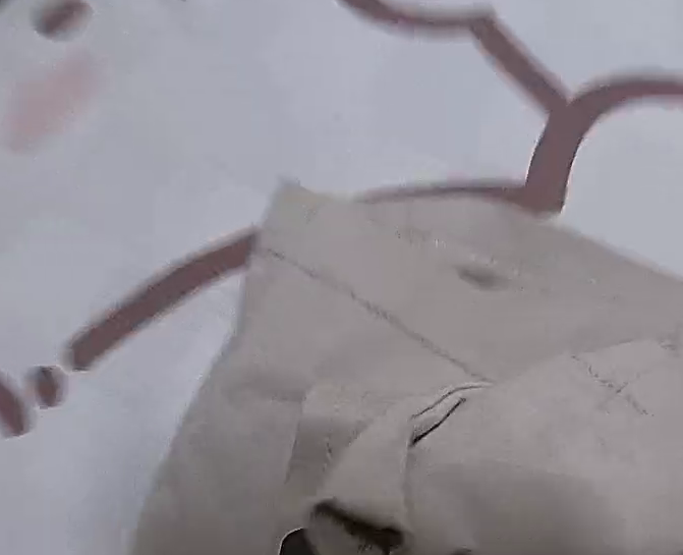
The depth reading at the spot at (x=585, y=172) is seven inches.
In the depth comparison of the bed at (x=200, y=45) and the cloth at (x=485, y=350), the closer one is the cloth.
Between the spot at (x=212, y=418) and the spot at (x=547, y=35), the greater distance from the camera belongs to the spot at (x=547, y=35).
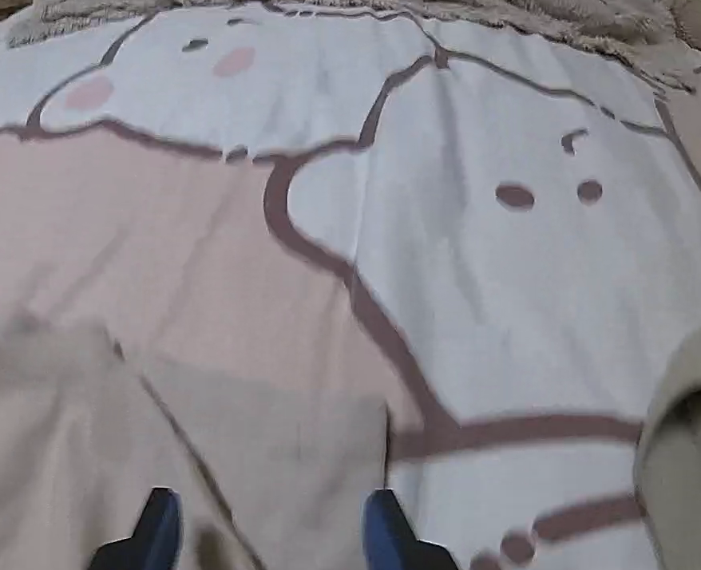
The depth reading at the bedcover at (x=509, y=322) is eight inches.
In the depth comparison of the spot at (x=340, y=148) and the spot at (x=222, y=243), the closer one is the spot at (x=222, y=243).
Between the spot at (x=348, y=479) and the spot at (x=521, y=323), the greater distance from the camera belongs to the spot at (x=521, y=323).
